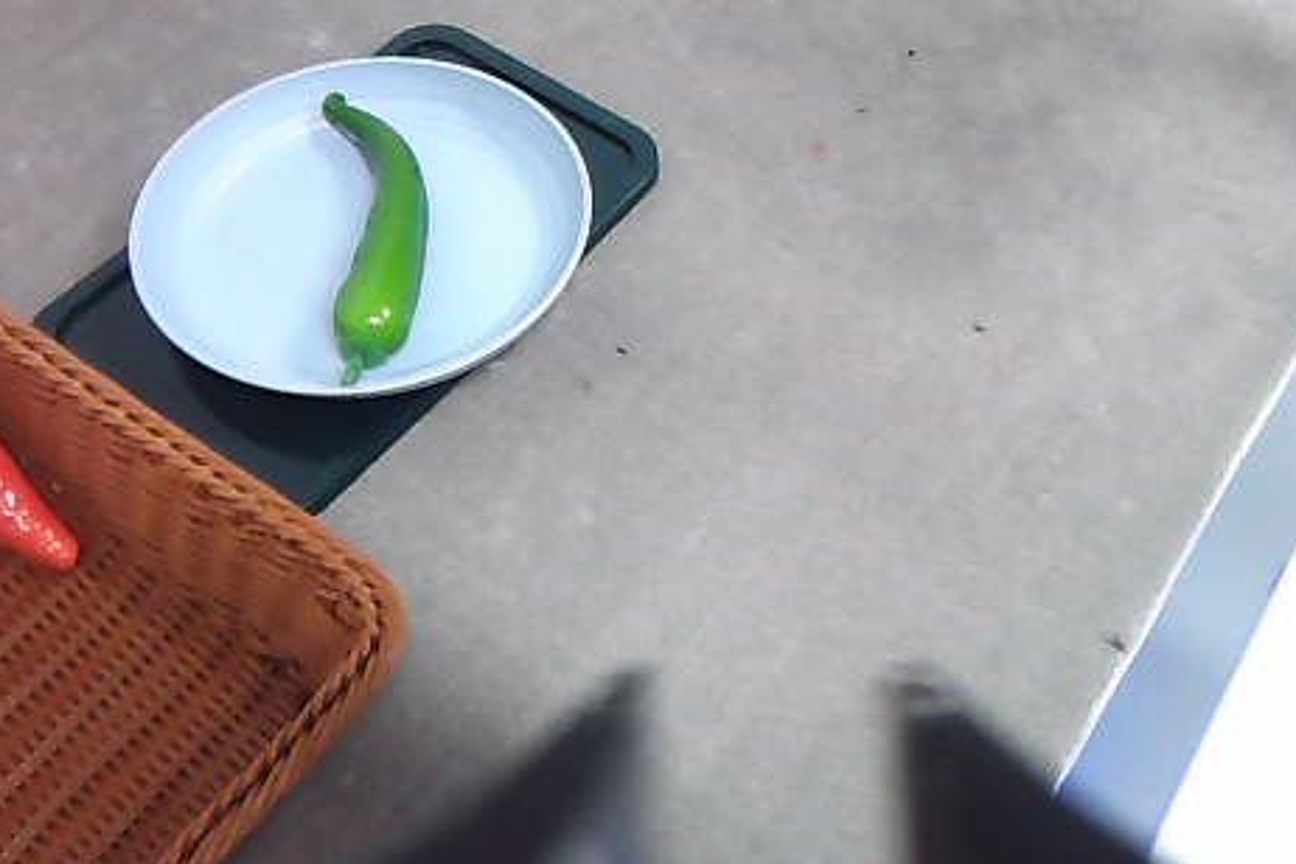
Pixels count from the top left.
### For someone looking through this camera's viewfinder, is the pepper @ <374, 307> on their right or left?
left

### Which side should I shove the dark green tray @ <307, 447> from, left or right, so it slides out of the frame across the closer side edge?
right

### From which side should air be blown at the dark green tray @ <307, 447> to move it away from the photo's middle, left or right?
right

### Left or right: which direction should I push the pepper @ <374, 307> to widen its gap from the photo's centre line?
left

